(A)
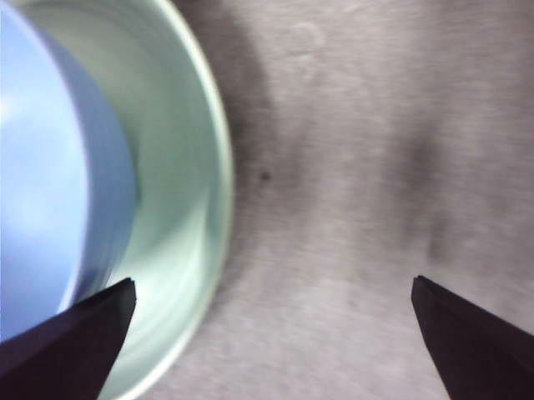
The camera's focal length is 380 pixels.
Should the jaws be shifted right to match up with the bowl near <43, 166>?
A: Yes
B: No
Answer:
B
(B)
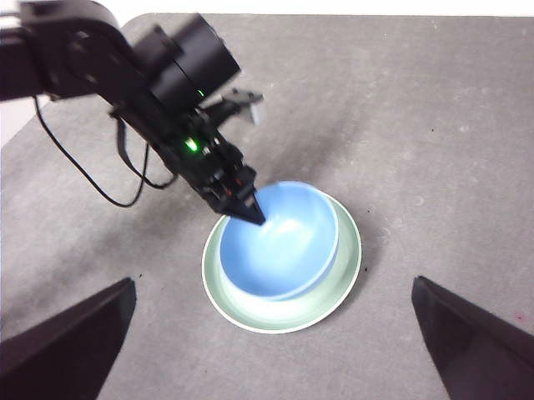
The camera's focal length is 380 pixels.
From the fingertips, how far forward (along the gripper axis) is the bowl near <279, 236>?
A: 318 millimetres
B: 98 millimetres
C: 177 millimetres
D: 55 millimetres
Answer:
A
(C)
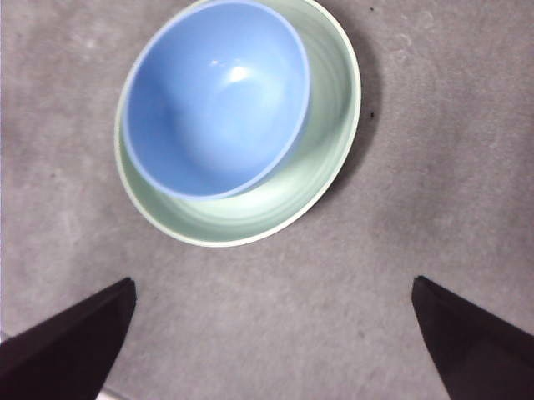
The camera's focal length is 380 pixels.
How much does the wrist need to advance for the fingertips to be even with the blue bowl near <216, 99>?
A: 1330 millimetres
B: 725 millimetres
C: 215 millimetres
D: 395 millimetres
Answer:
C
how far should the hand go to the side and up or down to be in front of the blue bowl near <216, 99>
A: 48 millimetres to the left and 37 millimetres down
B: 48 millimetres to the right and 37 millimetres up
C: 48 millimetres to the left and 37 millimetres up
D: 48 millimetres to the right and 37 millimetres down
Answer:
C
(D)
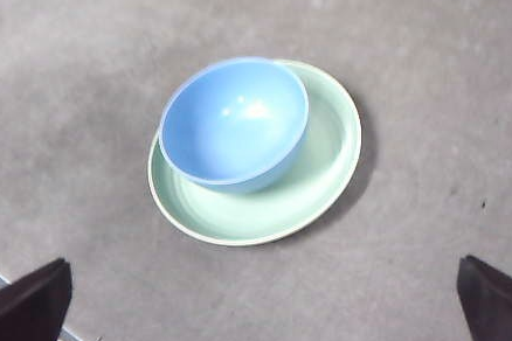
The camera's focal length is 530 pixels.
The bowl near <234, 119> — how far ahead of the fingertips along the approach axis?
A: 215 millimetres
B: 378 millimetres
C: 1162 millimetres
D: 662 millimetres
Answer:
B
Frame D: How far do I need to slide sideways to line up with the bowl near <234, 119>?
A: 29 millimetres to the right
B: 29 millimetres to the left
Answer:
B
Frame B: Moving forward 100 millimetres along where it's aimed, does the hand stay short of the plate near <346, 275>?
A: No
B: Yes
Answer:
B
